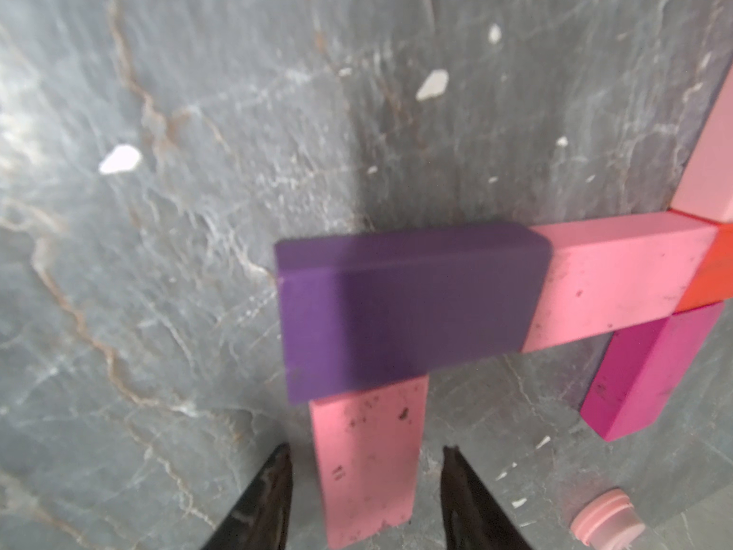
Q: Depth estimate for the pink block at x=368, y=464, please. (in cm)
A: 8.3 centimeters
Q: Which sits further from the lens, the surface at x=678, y=531 or the surface at x=390, y=285?
A: the surface at x=678, y=531
Q: Of the two, the surface at x=414, y=147 and the surface at x=313, y=525, which one is farther back?
A: the surface at x=313, y=525
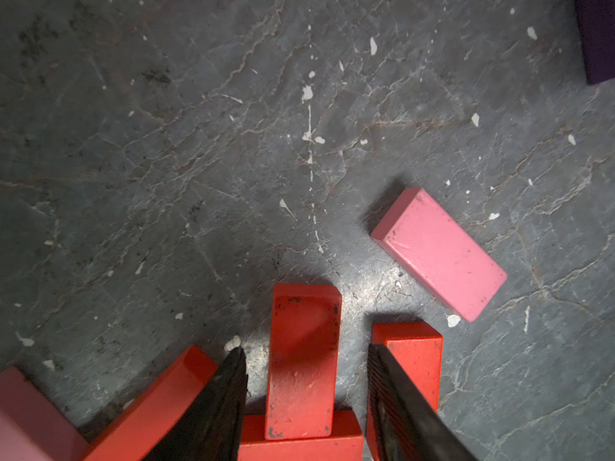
Q: Depth estimate for the red block at x=299, y=382, please. (in cm)
A: 11.0 centimeters
Q: Which sits further from the lens, the surface at x=549, y=227 or the surface at x=127, y=152?
A: the surface at x=549, y=227
